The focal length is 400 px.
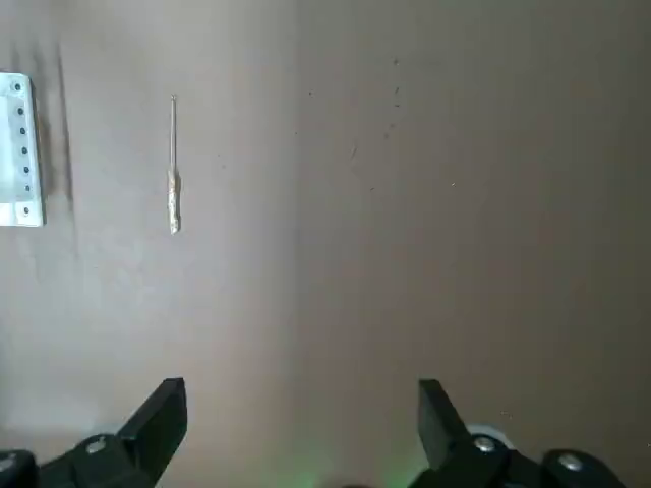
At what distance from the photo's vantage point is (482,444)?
0.095 metres

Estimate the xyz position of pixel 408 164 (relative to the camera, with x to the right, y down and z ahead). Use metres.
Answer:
(0.112, -0.112, 0.542)

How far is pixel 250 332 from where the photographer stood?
611mm

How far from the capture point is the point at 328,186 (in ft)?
1.827

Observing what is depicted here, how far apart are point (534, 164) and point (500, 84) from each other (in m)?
0.115

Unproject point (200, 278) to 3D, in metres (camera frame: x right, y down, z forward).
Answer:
(-0.192, 0.049, 0.600)

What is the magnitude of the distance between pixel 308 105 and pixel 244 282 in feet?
0.895

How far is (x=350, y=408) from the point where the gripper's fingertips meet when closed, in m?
0.511

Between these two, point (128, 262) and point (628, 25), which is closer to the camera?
point (628, 25)

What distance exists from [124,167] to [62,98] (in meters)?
0.130

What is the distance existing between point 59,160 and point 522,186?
2.194 ft

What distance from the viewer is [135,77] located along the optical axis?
0.549 m

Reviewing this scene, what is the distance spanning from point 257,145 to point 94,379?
1.562ft

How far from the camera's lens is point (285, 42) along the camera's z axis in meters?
0.524

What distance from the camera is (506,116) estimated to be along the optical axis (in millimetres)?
520

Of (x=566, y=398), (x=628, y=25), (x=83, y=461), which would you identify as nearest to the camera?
(x=83, y=461)

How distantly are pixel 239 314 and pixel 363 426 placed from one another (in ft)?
0.876

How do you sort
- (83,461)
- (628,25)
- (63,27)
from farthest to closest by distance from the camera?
(63,27) → (628,25) → (83,461)

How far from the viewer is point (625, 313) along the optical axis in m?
0.559

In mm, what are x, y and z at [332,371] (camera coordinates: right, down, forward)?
(8, 196, 613)

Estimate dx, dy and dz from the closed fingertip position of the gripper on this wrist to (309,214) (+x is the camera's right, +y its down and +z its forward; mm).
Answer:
(-16, -100, 411)

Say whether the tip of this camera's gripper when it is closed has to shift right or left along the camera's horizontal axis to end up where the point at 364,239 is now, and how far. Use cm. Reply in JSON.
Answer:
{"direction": "right", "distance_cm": 6.3}

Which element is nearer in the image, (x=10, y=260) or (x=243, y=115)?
(x=243, y=115)

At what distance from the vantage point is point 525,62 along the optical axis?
50.5cm

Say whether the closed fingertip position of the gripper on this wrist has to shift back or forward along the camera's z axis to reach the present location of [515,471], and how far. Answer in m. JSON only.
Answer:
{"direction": "back", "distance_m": 0.064}

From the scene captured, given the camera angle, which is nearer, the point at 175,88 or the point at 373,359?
the point at 175,88

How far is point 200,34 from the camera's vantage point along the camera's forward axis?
1.742 feet
